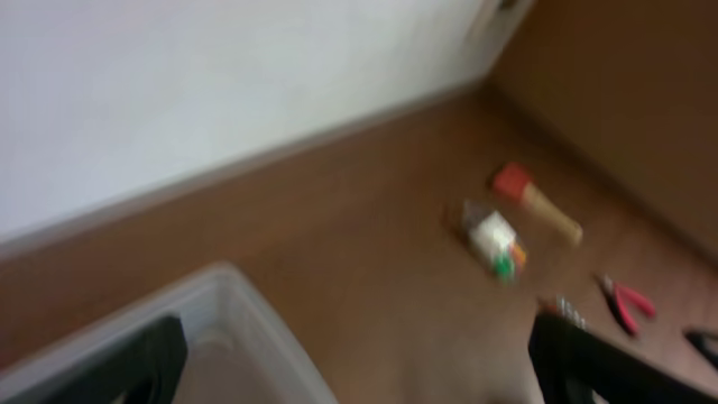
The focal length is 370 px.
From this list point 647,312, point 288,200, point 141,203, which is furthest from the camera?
point 647,312

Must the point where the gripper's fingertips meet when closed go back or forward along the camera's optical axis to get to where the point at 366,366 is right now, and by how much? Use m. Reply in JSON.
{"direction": "forward", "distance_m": 0.325}

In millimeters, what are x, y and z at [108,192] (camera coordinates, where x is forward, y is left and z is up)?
(440, 307, 13)

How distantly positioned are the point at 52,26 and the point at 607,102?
96.8 cm

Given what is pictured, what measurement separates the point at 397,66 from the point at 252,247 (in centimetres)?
41.1

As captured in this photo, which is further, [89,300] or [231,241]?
[231,241]

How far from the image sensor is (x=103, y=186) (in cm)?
43.0

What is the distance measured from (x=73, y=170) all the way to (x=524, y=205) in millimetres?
689

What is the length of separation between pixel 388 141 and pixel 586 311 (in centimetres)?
43.4

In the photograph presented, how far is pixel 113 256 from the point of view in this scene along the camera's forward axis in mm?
416

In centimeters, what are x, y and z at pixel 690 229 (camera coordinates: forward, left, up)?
(77.9, -71.3, -5.7)

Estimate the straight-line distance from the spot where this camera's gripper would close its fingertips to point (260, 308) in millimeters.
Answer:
259

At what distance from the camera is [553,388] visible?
0.277 feet

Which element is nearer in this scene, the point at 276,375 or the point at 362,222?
the point at 276,375

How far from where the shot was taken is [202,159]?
50.6 centimetres

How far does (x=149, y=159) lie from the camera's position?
1.462 ft

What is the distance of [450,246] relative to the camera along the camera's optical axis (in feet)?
1.878

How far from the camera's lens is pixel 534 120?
0.918 m

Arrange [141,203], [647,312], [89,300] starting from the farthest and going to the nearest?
1. [647,312]
2. [141,203]
3. [89,300]

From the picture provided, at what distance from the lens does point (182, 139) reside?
1.503 feet

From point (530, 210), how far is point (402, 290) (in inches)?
13.32

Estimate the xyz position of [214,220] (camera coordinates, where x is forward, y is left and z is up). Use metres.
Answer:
(0.483, 0.193, -0.023)

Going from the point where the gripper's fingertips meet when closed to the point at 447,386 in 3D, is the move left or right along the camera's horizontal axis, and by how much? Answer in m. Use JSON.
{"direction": "right", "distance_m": 0.104}

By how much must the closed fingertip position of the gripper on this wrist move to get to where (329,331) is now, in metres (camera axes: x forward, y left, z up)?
(0.339, 0.036, -0.120)

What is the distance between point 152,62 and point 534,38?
85.6 centimetres

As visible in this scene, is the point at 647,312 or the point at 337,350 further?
the point at 647,312

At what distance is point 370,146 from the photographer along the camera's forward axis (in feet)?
2.200
